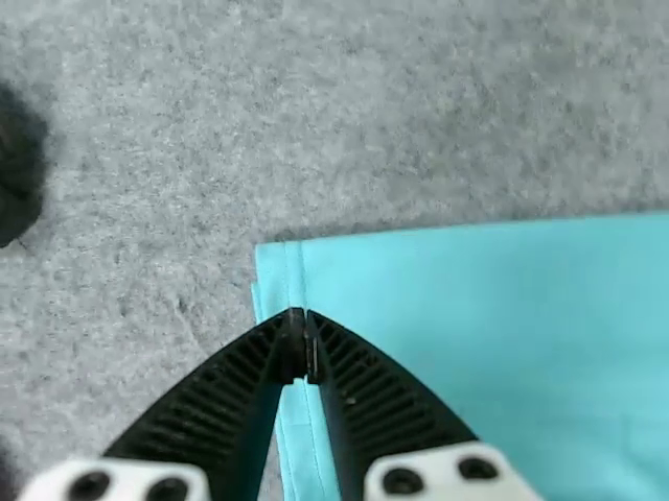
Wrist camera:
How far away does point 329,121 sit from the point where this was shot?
19.3 centimeters

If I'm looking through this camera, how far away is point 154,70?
18.9 centimeters

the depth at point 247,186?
19.6 centimeters

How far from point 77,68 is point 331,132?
10.3 centimeters

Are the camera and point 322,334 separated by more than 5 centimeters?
yes

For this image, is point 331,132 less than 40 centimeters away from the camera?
yes

